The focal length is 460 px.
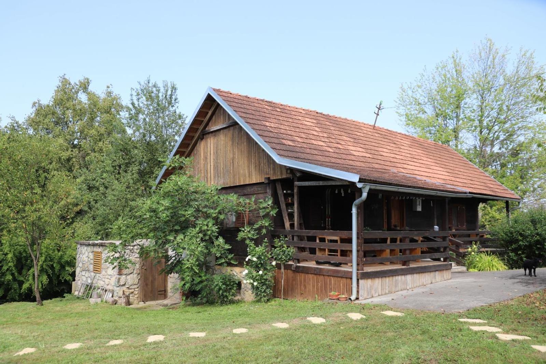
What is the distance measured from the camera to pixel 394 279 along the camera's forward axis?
36.9 feet

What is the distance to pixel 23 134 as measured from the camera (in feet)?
55.5

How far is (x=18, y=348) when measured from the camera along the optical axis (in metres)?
7.77

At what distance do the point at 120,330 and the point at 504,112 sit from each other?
2763 centimetres

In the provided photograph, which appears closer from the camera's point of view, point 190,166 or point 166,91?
point 190,166

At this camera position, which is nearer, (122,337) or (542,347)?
(542,347)

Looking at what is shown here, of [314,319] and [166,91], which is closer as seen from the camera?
[314,319]

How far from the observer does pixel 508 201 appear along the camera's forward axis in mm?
20719

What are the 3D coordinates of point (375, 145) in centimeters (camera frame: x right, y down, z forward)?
(358, -125, 1594)

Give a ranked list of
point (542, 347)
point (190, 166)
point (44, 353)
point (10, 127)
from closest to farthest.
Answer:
point (542, 347), point (44, 353), point (190, 166), point (10, 127)

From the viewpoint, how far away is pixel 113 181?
23.3 metres

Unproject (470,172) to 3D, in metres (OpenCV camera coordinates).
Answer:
(8.74, -0.43, 20.31)

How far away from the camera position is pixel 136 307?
14.2m

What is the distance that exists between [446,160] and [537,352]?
15.2 meters

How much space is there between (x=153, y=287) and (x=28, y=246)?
4471 mm

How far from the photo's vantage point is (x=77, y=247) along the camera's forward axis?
720 inches

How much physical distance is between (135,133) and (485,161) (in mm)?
22160

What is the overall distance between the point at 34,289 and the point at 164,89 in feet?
41.5

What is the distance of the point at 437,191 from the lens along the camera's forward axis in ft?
40.5

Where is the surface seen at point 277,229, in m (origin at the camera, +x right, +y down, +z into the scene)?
(0.12, 1.28, 12.23)

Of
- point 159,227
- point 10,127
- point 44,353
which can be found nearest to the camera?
point 44,353

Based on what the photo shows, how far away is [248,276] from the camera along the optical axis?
1170cm

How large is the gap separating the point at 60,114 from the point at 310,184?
31472mm
